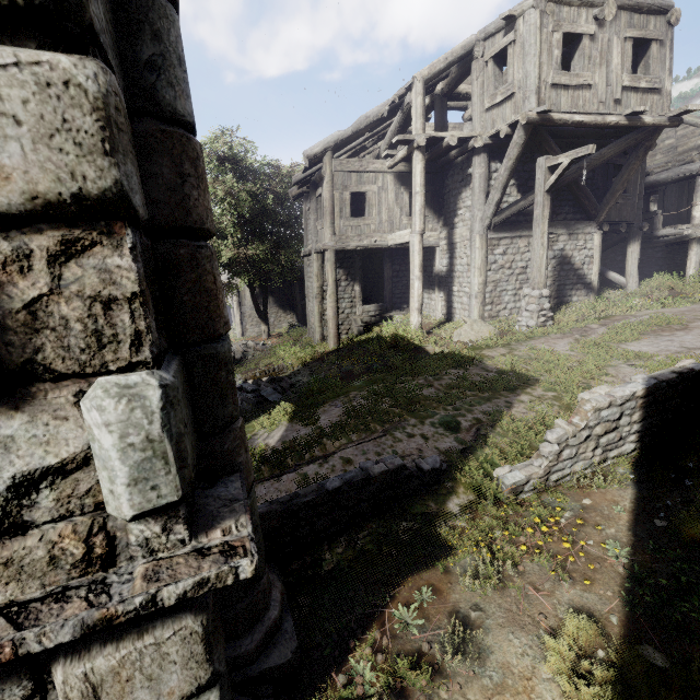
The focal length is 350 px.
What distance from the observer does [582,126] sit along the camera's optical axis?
32.3 ft

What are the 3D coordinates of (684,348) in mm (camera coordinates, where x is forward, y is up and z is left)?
(6805, 32, -6496)

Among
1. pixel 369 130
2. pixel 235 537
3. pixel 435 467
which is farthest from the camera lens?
pixel 369 130

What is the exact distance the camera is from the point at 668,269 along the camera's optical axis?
1666cm

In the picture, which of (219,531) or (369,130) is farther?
(369,130)

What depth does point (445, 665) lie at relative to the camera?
2.72 m

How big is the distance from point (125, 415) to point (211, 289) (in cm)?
101

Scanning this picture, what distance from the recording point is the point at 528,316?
1042cm

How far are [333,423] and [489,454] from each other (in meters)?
2.74

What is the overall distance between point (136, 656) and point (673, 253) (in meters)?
22.7

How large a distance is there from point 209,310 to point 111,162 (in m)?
1.01

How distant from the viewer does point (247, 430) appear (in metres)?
7.42

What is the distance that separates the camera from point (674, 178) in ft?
46.6

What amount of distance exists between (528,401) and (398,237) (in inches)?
349

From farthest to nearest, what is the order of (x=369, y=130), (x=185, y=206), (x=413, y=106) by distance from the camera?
1. (x=369, y=130)
2. (x=413, y=106)
3. (x=185, y=206)

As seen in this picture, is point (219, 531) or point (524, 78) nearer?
point (219, 531)

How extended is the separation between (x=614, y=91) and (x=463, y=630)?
13.5 metres

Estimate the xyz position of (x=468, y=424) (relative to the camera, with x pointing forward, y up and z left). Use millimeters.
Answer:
(5480, -1173, -1858)

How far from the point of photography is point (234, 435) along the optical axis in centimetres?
249

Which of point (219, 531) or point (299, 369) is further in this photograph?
point (299, 369)

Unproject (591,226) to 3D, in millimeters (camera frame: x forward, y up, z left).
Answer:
(12875, 4526, -8872)

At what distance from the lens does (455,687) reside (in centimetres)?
255

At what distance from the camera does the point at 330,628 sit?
3.15 m
